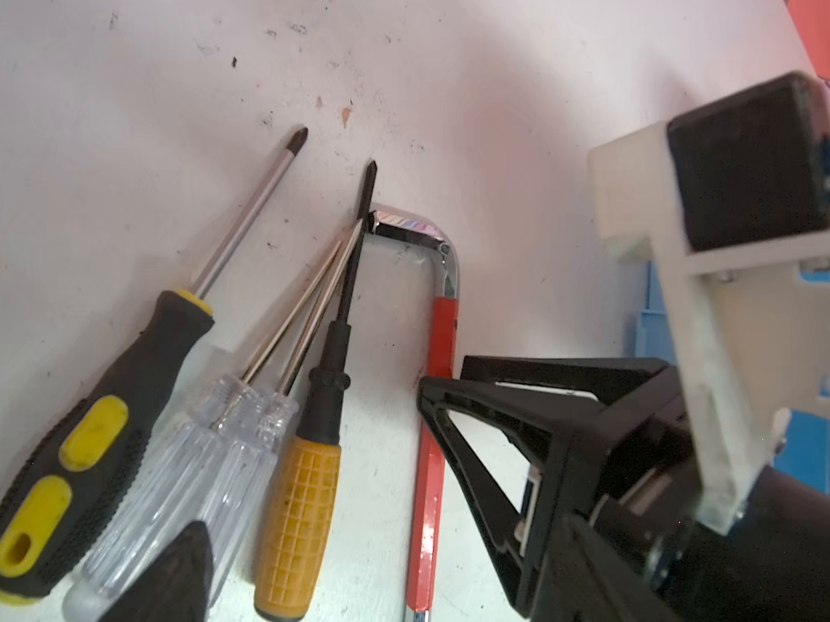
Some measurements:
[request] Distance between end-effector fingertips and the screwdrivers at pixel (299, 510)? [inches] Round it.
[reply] 3
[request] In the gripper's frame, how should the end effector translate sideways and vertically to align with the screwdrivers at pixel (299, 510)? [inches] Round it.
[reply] left: 1, down: 2
